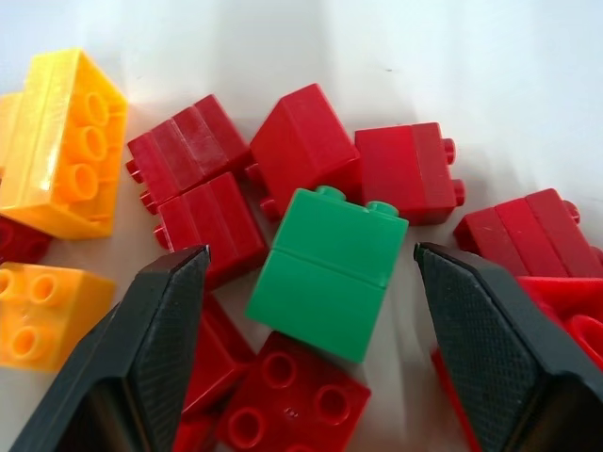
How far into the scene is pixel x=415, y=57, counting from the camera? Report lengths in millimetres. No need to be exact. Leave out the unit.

139

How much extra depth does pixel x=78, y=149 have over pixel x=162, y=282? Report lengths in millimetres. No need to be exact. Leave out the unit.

43

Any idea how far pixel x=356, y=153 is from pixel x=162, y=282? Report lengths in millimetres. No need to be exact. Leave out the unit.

60

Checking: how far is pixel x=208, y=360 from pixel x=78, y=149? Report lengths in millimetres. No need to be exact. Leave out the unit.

76

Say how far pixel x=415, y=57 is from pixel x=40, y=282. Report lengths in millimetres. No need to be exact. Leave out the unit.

146

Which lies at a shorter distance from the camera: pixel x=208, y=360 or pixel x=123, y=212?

pixel x=208, y=360

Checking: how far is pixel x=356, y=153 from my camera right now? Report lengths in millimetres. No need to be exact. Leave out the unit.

101

